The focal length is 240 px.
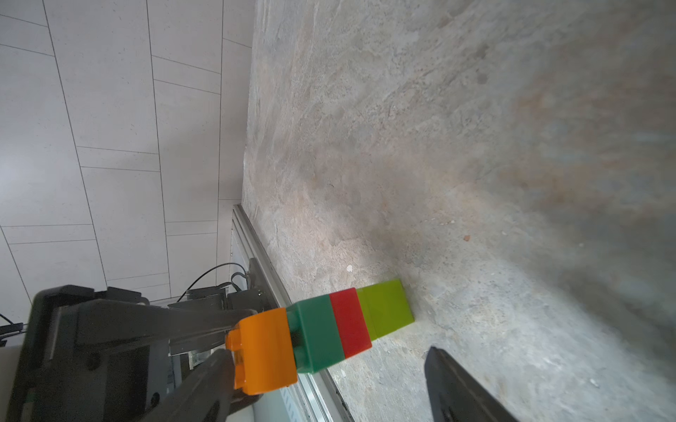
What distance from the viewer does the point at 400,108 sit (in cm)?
17.7

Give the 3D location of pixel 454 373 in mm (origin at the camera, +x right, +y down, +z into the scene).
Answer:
(41, 45, 76)

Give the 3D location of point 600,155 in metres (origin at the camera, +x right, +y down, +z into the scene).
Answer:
(0.111, -0.026, 0.096)

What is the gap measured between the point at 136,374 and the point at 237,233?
1.698 feet

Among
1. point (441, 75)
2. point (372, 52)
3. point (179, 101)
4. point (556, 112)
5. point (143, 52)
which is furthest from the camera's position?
point (179, 101)

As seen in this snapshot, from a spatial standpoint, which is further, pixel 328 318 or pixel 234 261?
pixel 234 261

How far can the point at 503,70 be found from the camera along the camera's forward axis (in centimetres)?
12.2

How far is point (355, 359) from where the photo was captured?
24.2cm

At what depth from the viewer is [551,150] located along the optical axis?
0.108m

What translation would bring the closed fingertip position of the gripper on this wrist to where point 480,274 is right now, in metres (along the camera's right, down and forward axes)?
(0.088, -0.023, 0.042)

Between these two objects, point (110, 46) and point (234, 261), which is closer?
point (110, 46)

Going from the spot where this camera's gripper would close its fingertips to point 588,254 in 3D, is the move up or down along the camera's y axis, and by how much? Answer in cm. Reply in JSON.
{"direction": "up", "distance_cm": 3.8}

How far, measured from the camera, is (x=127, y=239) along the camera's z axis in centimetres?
59.6

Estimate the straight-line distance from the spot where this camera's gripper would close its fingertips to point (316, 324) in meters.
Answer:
0.035

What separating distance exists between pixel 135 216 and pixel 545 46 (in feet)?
2.432

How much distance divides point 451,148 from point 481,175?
0.025 m

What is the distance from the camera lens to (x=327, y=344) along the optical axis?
0.128 metres

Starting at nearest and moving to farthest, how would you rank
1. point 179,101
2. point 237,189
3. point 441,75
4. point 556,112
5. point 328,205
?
point 556,112, point 441,75, point 328,205, point 179,101, point 237,189

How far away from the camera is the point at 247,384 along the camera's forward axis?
0.395 feet

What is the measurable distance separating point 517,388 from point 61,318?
9.60 inches

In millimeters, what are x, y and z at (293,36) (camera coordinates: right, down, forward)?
(-46, -233, 316)

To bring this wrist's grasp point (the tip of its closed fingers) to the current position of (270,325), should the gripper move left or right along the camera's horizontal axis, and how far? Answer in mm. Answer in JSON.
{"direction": "left", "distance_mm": 31}

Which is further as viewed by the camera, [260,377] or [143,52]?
[143,52]

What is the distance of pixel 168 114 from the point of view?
1.690 ft

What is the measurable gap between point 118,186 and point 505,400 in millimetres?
719

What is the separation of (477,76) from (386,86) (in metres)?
0.071

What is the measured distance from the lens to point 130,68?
0.454m
